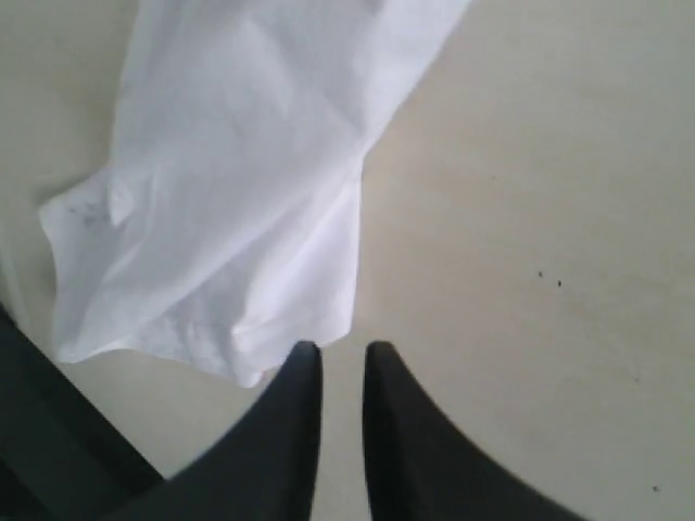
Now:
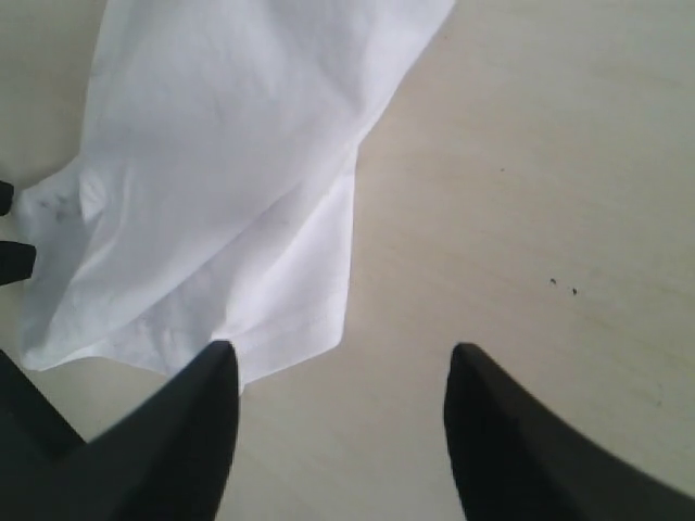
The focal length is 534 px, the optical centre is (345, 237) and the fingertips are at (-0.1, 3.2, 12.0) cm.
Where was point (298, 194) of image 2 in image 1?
[308, 203]
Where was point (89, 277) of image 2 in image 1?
[118, 277]
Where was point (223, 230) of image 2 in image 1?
[241, 234]
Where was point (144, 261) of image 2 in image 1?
[170, 262]
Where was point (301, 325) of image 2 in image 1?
[313, 318]
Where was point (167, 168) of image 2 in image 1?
[190, 180]
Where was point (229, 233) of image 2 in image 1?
[246, 237]
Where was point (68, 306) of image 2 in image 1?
[99, 304]
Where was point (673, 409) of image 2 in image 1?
[648, 385]
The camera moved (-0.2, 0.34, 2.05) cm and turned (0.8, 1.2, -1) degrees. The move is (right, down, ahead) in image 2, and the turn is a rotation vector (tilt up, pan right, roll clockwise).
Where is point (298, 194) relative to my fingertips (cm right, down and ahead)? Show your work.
Same point in image 1: (308, 203)
Lens distortion: small, but the shift is too small to rely on once the turn is undone
Depth ≈ 20.5 cm
Right of the camera = (x − centre x) × depth ÷ focal length = (298 − 345) × 20.5 ÷ 534 = -1.8 cm
Down from the camera = (y − centre y) × depth ÷ focal length = (194 − 237) × 20.5 ÷ 534 = -1.7 cm
Offset = (right, down, depth) − fingertips = (-1.8, -1.7, 20.5) − (-0.1, 3.2, 12.0) = (-1.7, -4.9, 8.5) cm
Between the fingers? no
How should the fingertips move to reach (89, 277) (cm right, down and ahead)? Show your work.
Same point in image 1: (118, 277)
Lens distortion: small
Corrected for the turn = (118, 277) rotated by (-0.8, -1.2, 1) degrees = (104, 281)
Shift in x = 104 − 89 = 15 px
Pixels from centre = 104 − 345 = -241 px
Depth = (focal length × move right − pixels from centre × move ahead) ÷ shift = (534 × (-0.2) − (-241) × 2.05) ÷ 15 = (-106.8 − (-494.05)) ÷ 15 = 387.25 ÷ 15 = 25.8 cm
Right of the camera = (x − centre x) × depth ÷ focal length = (89 − 345) × 25.8 ÷ 534 = -12.4 cm
Down from the camera = (y − centre y) × depth ÷ focal length = (277 − 237) × 25.8 ÷ 534 = 1.9 cm
Offset = (right, down, depth) − fingertips = (-12.4, 1.9, 25.8) − (-0.1, 3.2, 12.0) = (-12.3, -1.3, 13.8) cm
Between the fingers? no
